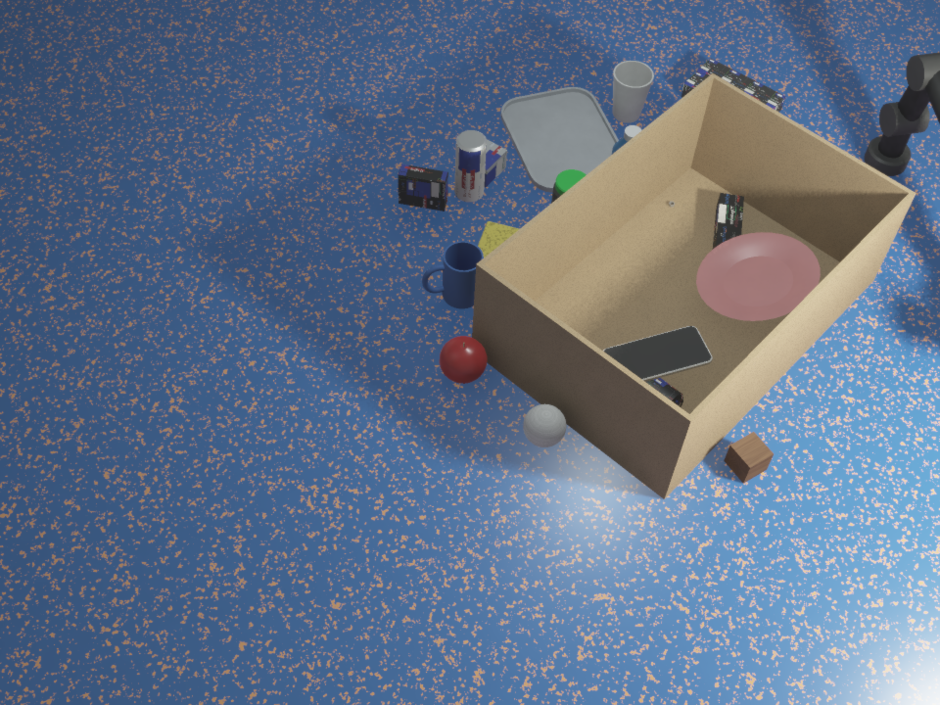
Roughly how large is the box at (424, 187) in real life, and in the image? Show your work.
Real size ≈ 8.9 cm
Edges: (397, 183), (446, 191)
Apparent size = √((446 − 397)² + (191 − 183)²) = 50 px
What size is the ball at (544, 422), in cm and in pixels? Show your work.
Real size ≈ 6.4 cm
Edges: (544, 404), (544, 446)
Apparent size = 446 − 404 = 42 px
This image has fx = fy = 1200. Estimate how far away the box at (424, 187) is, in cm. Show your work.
Distance = focal length × real size / apparent size = 1200 × 8.9 / 50 = 213.6 cm
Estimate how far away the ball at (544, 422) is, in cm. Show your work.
Distance = focal length × real size / apparent size = 1200 × 6.4 / 42 = 182.9 cm
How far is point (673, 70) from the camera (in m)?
2.390
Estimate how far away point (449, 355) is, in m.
1.882
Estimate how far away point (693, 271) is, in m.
2.079
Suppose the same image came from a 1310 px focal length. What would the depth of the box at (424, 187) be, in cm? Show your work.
Distance = focal length × real size / apparent size = 1310 × 8.9 / 50 = 233.2 cm
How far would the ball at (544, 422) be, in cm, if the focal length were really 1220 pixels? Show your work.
Distance = focal length × real size / apparent size = 1220 × 6.4 / 42 = 185.9 cm
